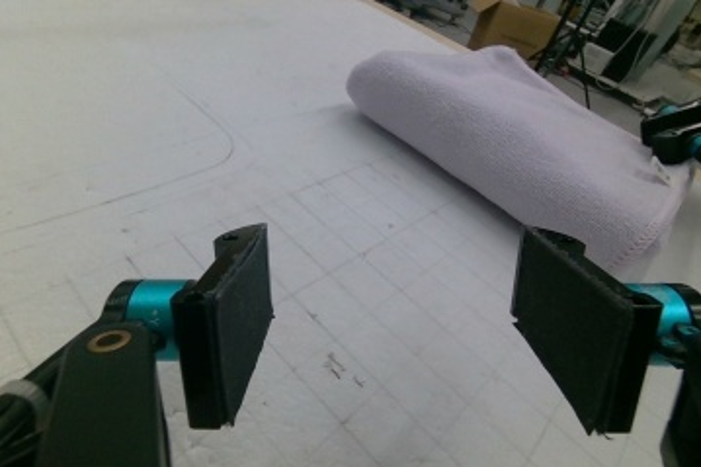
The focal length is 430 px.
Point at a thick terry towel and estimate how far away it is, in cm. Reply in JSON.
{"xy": [551, 161], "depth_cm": 21.4}
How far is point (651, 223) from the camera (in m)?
0.193
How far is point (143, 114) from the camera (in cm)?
22.4
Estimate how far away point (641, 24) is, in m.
2.747
